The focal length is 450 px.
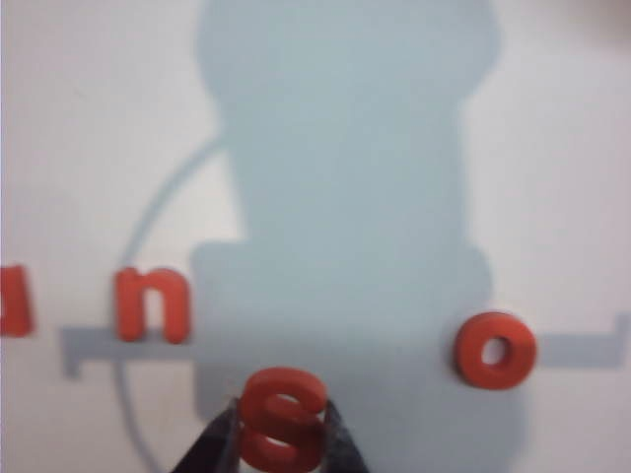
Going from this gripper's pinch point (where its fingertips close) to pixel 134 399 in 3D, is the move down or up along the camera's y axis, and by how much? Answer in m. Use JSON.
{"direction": "down", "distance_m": 0.019}

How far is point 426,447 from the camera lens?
0.153 m

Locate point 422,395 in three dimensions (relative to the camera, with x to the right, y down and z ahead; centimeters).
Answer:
(3.4, 5.3, 14.9)

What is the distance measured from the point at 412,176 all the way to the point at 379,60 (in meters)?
0.034

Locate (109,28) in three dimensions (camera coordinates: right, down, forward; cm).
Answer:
(-6.0, -5.9, 12.7)

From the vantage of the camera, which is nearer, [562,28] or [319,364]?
[562,28]

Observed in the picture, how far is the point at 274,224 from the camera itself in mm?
139

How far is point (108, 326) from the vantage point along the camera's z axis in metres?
0.148

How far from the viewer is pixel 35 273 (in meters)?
0.145

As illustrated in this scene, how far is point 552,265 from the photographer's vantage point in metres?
0.139

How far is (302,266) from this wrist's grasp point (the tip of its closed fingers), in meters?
0.053

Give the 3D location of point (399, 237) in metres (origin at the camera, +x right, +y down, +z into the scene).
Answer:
(0.024, 0.001, 0.138)

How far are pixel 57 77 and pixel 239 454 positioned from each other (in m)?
0.115

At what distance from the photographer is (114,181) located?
0.451 feet

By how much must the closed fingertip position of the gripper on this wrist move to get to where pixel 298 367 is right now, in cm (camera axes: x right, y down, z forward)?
(0.1, 0.7, 5.3)

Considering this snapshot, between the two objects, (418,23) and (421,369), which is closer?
(418,23)

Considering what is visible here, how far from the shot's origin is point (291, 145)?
0.133 m

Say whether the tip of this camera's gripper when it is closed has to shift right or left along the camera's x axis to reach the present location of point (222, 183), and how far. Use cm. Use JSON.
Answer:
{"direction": "left", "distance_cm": 2.1}

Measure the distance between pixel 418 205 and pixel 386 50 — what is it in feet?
0.148

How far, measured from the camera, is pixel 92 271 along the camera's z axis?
0.472 feet

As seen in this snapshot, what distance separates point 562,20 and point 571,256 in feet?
0.223

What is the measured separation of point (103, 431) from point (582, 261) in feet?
0.549

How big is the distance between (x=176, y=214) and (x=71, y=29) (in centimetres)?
5.9

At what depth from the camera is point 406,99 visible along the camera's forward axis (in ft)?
0.424

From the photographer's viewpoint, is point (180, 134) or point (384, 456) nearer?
point (180, 134)
